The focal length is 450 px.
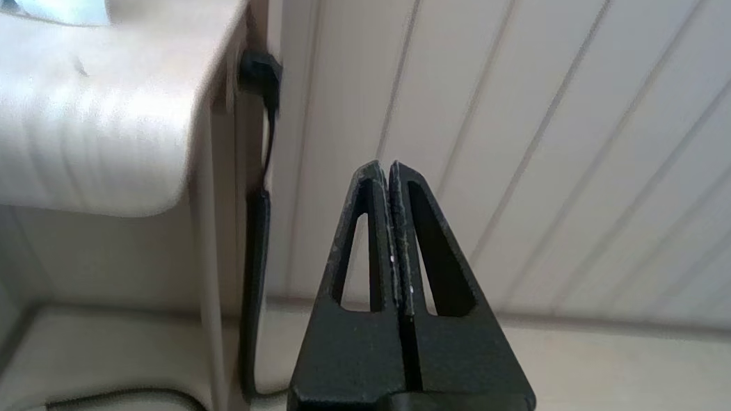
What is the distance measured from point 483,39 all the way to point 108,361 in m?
0.844

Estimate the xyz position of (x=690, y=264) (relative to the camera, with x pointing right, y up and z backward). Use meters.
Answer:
(0.629, -0.114, -0.887)

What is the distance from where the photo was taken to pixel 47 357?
811 mm

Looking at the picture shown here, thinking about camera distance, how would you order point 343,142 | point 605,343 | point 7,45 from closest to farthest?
point 7,45 < point 343,142 < point 605,343

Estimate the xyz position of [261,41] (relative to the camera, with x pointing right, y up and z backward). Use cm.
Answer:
(-8.3, 13.2, -35.2)

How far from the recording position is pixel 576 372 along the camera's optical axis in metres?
0.948

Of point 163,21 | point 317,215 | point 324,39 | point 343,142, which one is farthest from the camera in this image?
point 317,215

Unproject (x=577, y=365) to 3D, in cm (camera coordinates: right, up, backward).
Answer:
(44.2, -33.3, -95.7)

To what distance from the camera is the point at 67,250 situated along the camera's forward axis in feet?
2.458

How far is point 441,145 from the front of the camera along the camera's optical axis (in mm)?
640

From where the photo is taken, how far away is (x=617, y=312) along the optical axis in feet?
3.276

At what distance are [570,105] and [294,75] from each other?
36.9 centimetres

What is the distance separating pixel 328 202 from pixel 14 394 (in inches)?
25.70

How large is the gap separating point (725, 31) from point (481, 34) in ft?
0.972

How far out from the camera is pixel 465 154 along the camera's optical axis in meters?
0.655

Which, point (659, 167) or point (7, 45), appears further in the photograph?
point (659, 167)

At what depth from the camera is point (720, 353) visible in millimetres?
1027

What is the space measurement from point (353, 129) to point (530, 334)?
25.87 inches

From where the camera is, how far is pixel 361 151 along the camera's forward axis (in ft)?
2.112

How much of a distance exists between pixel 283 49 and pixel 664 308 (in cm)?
97.5

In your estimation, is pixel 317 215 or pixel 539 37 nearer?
pixel 539 37

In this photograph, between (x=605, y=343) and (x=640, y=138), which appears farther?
(x=605, y=343)

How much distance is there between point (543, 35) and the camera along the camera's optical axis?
531 millimetres
